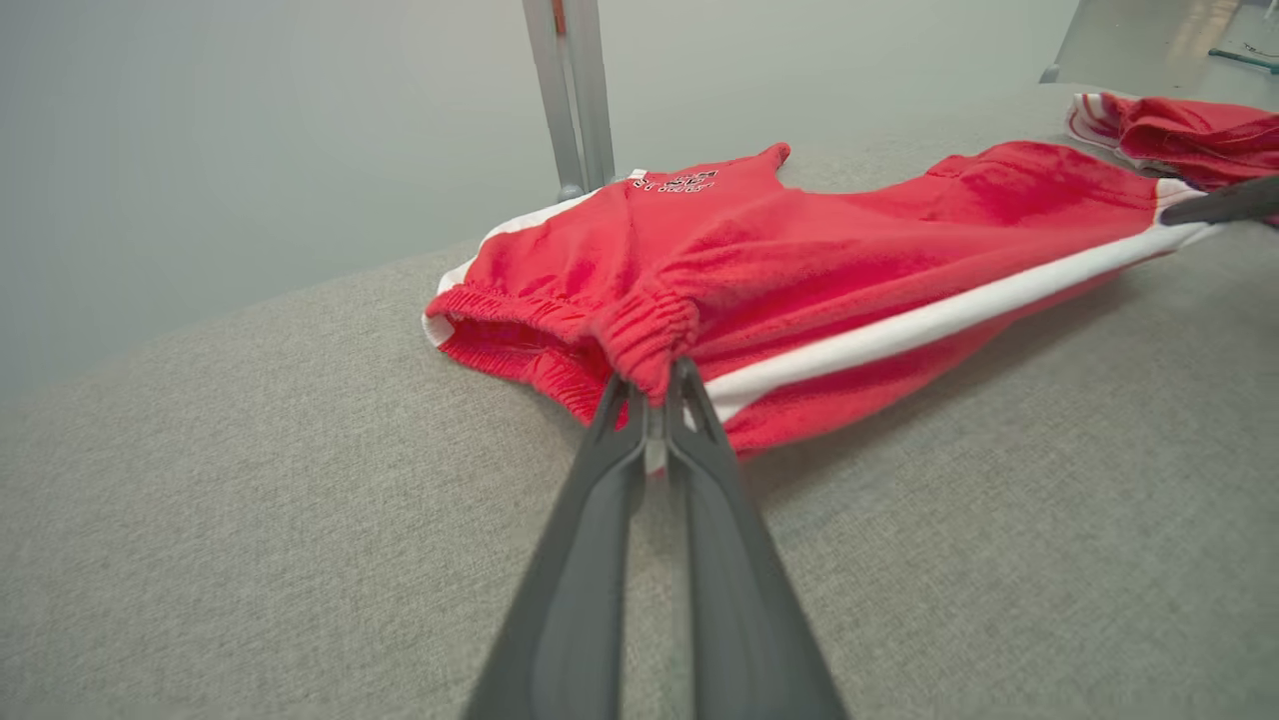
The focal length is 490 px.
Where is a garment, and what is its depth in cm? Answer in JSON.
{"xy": [827, 296], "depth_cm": 15.5}
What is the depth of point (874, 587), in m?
0.155
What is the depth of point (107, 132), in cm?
43.0
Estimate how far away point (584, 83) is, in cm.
58.5
